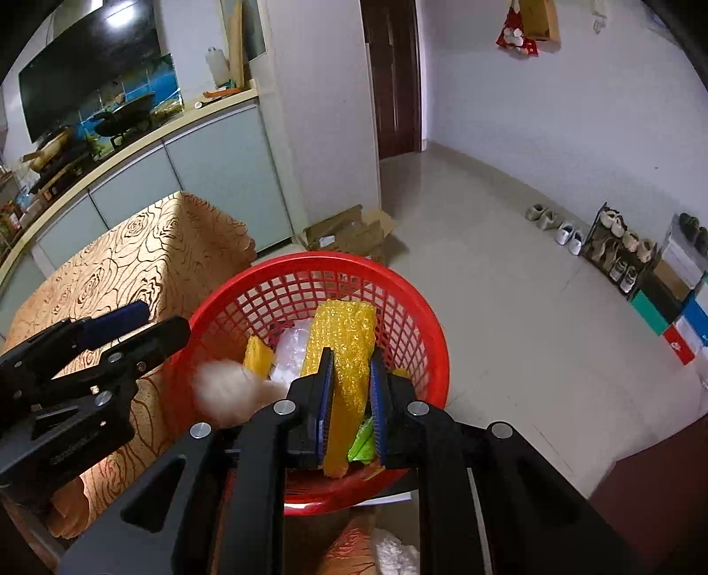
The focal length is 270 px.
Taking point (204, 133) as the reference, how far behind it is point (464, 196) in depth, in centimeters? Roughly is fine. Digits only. 74
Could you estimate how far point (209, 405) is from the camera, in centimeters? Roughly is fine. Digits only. 17
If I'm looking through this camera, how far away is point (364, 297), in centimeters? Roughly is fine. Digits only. 24
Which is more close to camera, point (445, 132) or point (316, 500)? point (316, 500)
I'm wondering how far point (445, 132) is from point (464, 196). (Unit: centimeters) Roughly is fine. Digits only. 71
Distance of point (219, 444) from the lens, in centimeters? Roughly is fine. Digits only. 6
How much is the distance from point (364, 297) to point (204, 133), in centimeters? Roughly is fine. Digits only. 94
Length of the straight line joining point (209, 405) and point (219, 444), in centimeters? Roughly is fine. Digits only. 14
